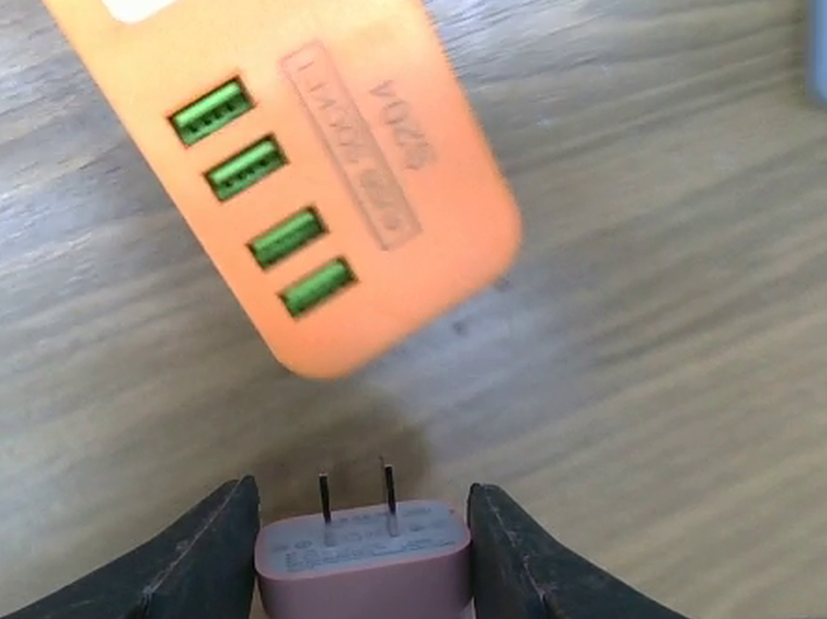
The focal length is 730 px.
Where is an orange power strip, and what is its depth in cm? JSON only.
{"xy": [296, 108], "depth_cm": 11.1}
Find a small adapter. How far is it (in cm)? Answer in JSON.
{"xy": [365, 588], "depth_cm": 12.7}
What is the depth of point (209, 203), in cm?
11.2
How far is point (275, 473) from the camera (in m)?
0.16
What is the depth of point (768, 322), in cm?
17.9
